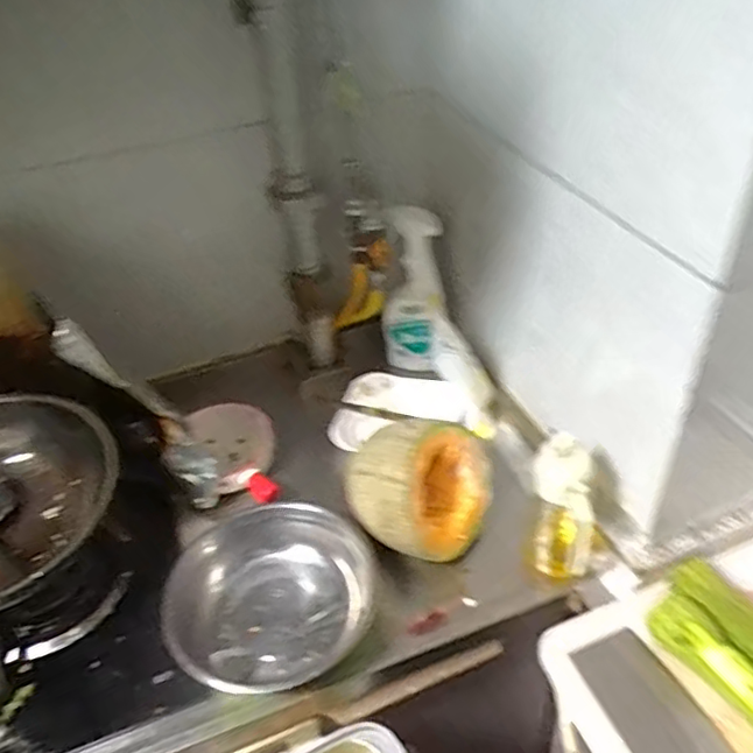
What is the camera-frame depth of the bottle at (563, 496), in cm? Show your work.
Edge pixels: (561, 431), (563, 580)
Physical size parallel to the image plane ≈ 17.3 cm
Apparent size = √((563 - 561)² + (580 - 431)²) = 149 px
Focal length ≈ 700 px
Distance = focal length · physical size / apparent size = 700 · 17.3 / 149 = 81.3 cm
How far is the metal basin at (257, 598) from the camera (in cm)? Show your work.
Edge pixels: (161, 597), (377, 597)
Physical size parallel to the image plane ≈ 25.5 cm
Apparent size = 377 - 161 = 216 px
Distance = focal length · physical size / apparent size = 700 · 25.5 / 216 = 82.6 cm
